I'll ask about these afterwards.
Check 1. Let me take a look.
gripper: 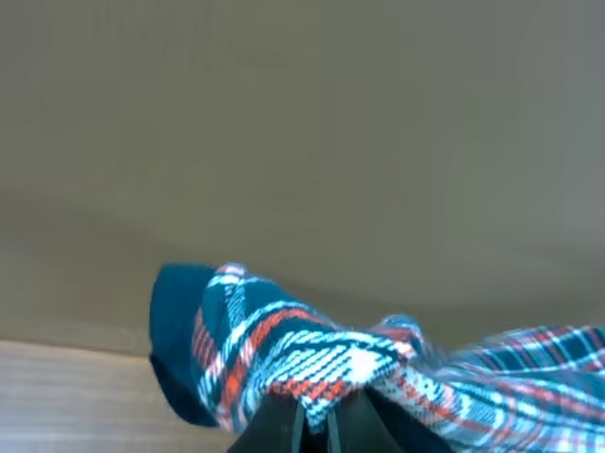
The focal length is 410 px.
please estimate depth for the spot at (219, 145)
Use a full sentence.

The spot at (219, 145) appears at a camera distance of 268 millimeters.

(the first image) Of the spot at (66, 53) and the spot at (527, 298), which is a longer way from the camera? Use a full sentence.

Of the spot at (66, 53) and the spot at (527, 298), the one farther from the camera is the spot at (527, 298).

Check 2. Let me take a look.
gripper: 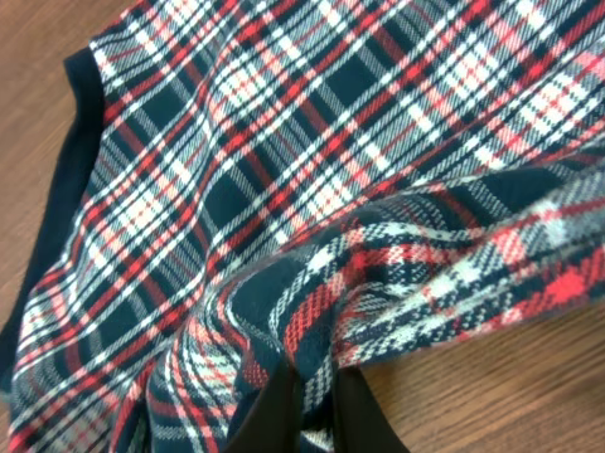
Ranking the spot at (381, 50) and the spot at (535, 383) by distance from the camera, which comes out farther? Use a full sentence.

Of the spot at (381, 50) and the spot at (535, 383), the more distant from the viewpoint is the spot at (381, 50).

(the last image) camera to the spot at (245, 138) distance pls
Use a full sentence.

Judging by eye, the spot at (245, 138) is 214 millimeters from the camera.

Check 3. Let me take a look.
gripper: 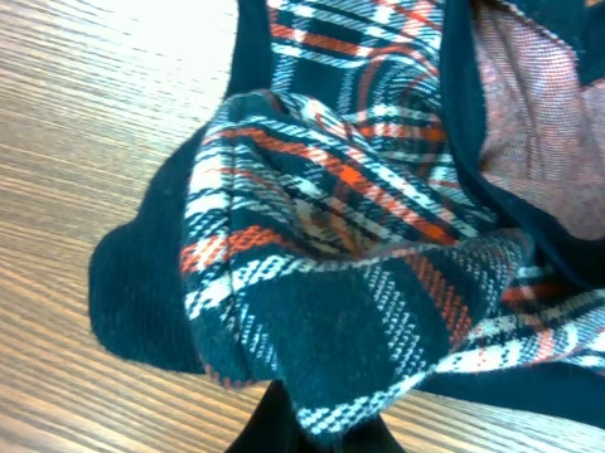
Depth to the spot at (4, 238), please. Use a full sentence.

The estimated depth of the spot at (4, 238) from the camera is 204 millimeters.

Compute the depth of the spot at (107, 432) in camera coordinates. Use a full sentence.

Along the camera's viewing axis, the spot at (107, 432) is 228 millimeters out.

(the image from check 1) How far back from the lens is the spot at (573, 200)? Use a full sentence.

The z-distance from the camera to the spot at (573, 200) is 296 millimeters.

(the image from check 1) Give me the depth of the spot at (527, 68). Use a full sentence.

The spot at (527, 68) is at a depth of 219 millimeters.

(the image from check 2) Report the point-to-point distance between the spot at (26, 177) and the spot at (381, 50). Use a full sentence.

The distance of the spot at (26, 177) from the spot at (381, 50) is about 240 millimeters.

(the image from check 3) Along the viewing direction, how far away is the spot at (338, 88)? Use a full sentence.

In camera coordinates, the spot at (338, 88) has a depth of 158 millimeters.

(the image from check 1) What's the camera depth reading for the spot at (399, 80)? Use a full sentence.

Relative to the camera, the spot at (399, 80) sits at a depth of 230 millimeters.

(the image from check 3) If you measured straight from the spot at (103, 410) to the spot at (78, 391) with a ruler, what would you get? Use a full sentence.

The straight-line distance between the spot at (103, 410) and the spot at (78, 391) is 17 millimeters.

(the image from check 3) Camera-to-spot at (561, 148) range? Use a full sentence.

Judging by eye, the spot at (561, 148) is 151 millimeters from the camera.

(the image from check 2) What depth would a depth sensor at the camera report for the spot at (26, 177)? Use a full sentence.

The spot at (26, 177) appears at a camera distance of 276 millimeters.

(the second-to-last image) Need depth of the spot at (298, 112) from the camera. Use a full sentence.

Along the camera's viewing axis, the spot at (298, 112) is 210 millimeters out.

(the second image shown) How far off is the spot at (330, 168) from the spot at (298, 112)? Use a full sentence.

The real-world distance between the spot at (298, 112) and the spot at (330, 168) is approximately 34 millimeters.

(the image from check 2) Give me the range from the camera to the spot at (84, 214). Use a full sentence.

From the lens, the spot at (84, 214) is about 245 millimeters away.

